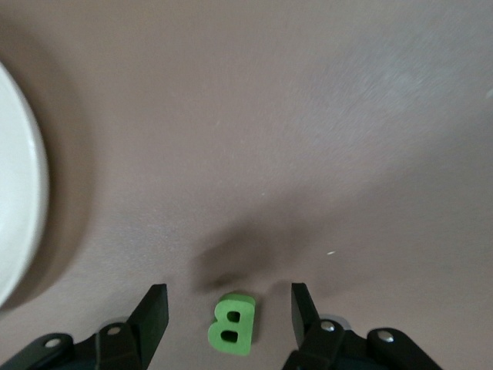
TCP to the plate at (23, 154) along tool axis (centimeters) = 1.6
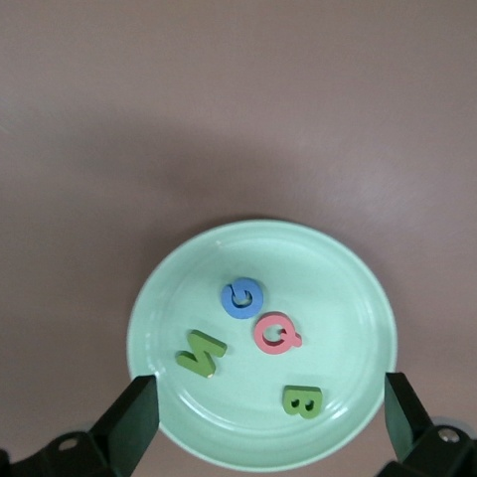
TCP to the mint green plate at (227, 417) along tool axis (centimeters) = 13.4
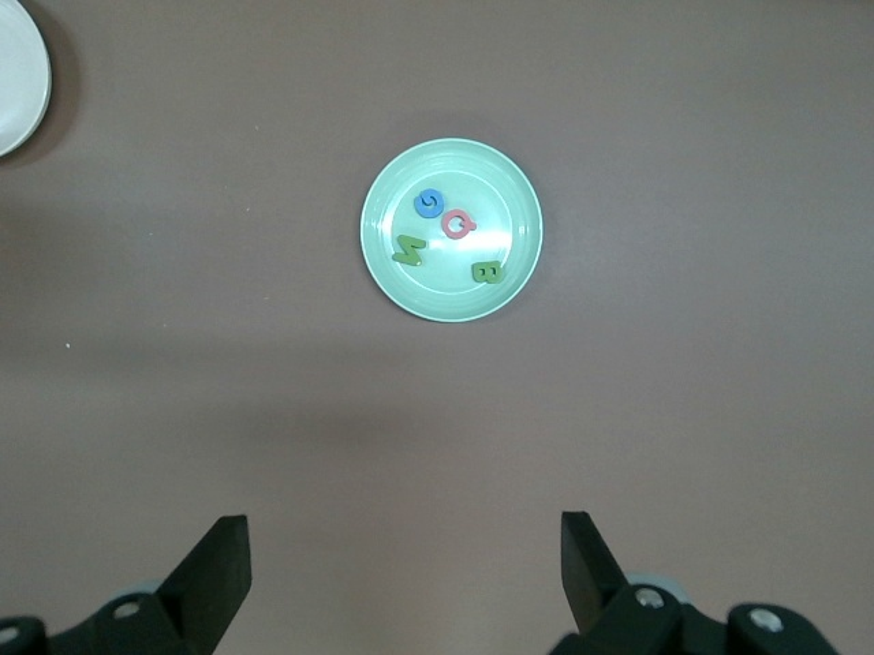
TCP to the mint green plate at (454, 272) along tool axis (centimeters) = 44.2
